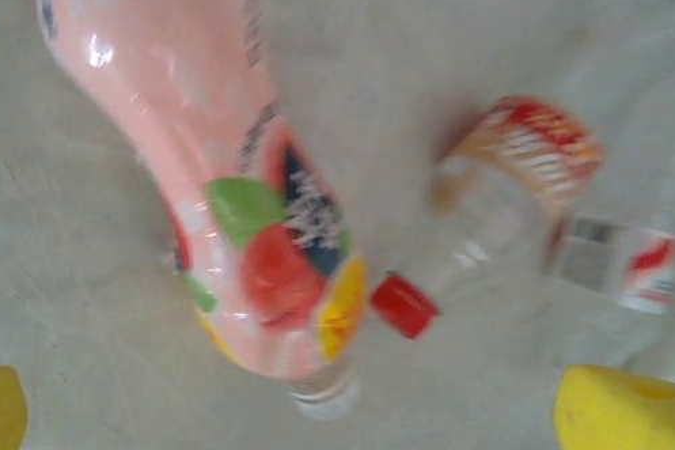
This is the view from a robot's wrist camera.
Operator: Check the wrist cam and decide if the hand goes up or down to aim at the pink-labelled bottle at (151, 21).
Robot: up
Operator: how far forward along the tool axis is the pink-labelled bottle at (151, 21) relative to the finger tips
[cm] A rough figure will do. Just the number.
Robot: 8
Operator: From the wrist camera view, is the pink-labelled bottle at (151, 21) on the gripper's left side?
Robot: Yes
